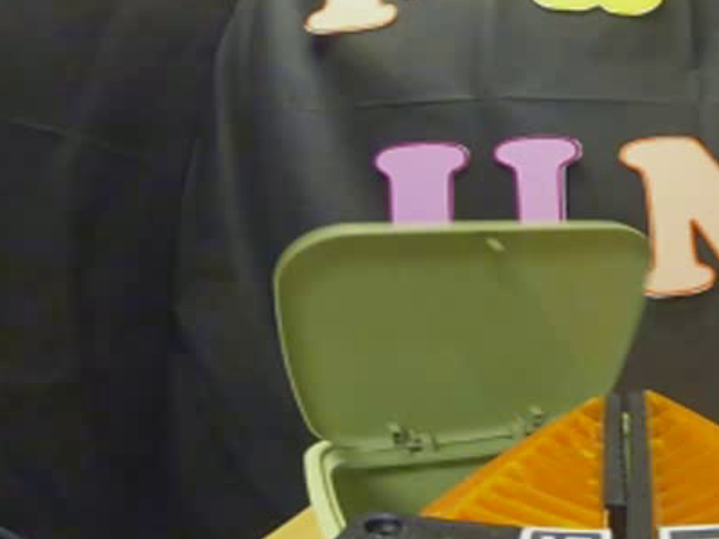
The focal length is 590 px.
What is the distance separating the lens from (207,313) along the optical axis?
98.2 centimetres

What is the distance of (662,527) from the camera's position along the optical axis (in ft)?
0.253

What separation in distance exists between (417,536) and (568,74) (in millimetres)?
879

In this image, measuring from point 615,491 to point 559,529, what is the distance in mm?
21

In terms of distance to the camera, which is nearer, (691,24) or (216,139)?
(691,24)

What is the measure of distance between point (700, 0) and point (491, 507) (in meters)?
1.019

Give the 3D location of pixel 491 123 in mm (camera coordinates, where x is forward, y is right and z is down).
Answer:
(833, 199, -257)

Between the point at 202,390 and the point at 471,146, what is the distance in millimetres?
675

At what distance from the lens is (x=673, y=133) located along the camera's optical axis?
0.729 meters

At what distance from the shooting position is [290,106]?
3.153 ft

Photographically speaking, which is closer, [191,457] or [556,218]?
[556,218]

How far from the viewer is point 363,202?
2.934 feet

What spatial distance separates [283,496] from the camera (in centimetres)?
94.2

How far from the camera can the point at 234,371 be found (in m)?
0.962

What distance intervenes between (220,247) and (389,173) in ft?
1.107

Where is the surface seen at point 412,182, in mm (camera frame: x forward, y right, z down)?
(868, 81, -151)

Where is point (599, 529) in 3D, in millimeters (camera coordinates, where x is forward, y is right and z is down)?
(82, 34, 52)

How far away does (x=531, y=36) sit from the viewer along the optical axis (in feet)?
2.730

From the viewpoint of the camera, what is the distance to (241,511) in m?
0.967

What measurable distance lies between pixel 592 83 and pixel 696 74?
0.177 meters

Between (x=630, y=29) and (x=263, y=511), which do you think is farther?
(x=263, y=511)
